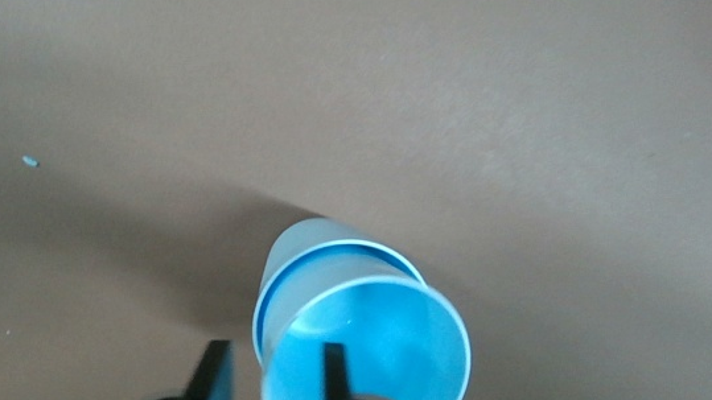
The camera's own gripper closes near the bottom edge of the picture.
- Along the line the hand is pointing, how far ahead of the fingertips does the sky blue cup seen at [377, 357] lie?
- 64 millimeters
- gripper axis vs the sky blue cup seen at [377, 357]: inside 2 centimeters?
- No
